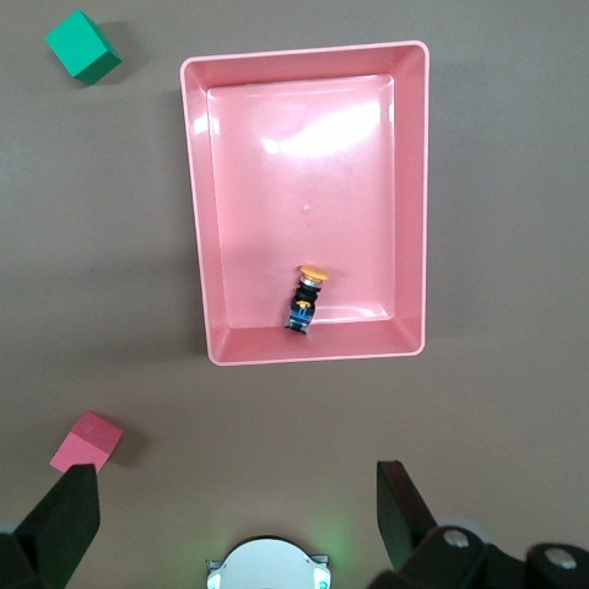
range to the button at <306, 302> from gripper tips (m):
0.422
